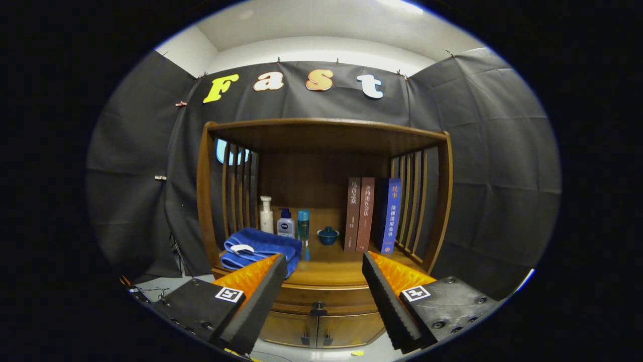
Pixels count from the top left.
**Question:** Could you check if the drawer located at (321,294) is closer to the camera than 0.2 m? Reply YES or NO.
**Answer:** NO

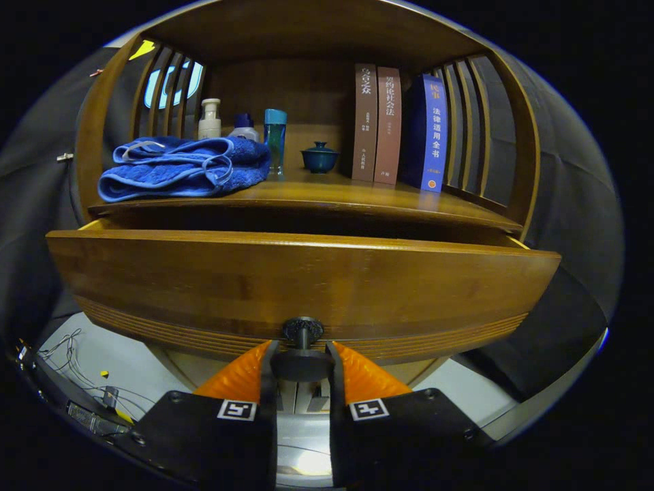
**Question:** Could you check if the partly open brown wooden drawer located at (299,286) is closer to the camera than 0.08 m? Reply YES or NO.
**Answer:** NO

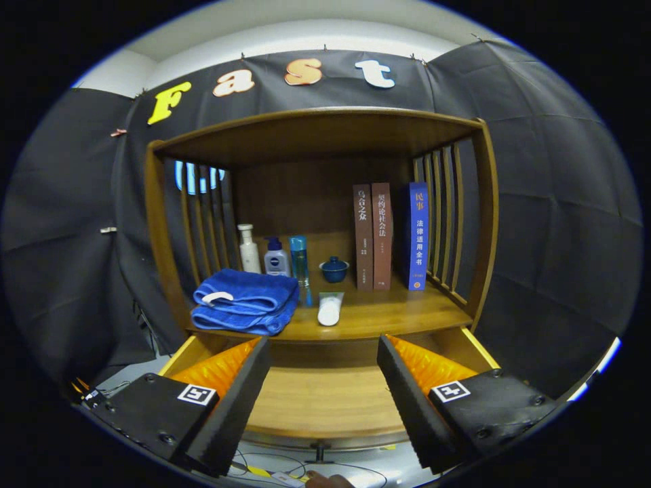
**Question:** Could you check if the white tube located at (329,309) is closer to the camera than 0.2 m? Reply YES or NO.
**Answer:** NO

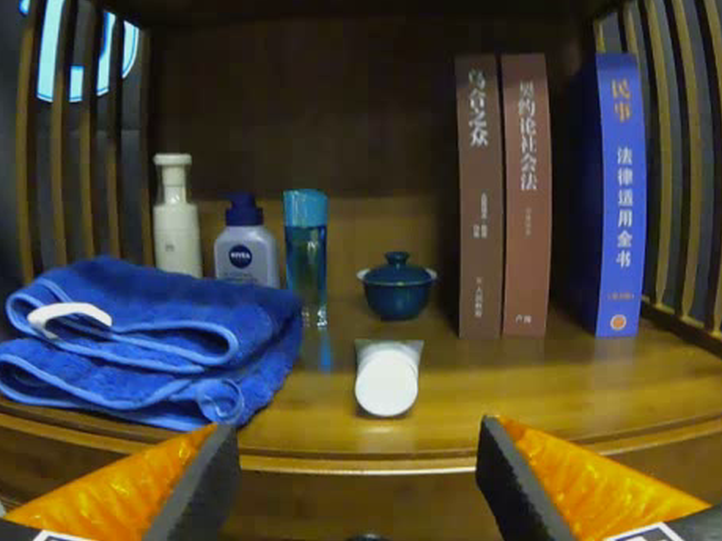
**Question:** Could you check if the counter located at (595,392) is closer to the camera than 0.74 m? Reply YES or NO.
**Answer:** YES

